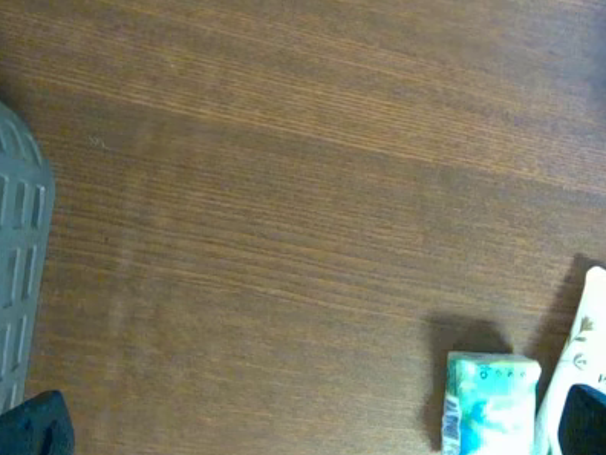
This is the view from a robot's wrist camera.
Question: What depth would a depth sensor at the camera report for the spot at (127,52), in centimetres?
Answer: About 31.6 centimeters

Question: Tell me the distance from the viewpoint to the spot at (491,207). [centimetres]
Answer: About 32.8 centimeters

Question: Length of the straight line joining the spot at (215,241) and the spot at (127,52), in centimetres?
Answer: About 12.9 centimeters

